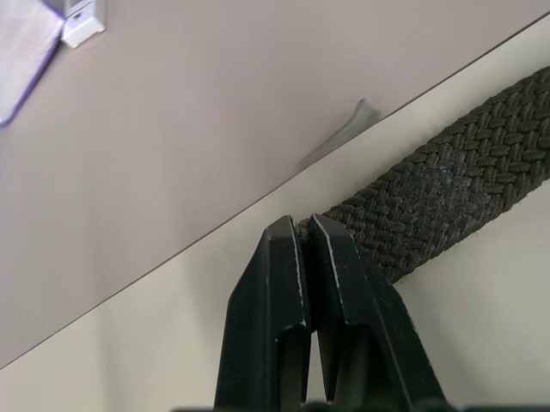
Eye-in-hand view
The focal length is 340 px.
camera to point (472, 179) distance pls About 0.096 m from the camera.
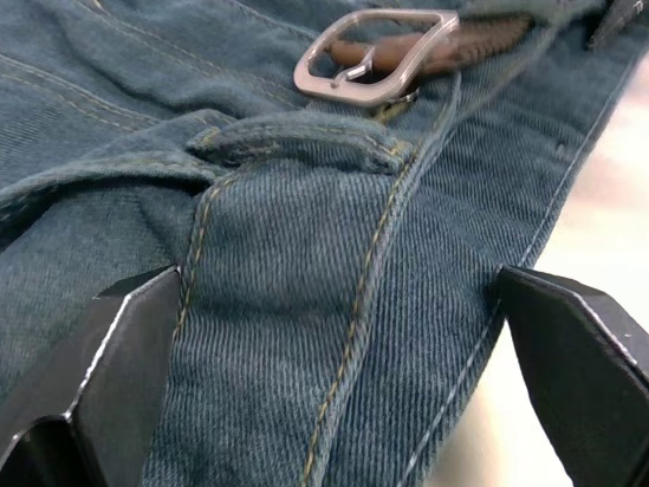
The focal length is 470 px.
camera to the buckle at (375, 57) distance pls About 0.143 m from the camera.
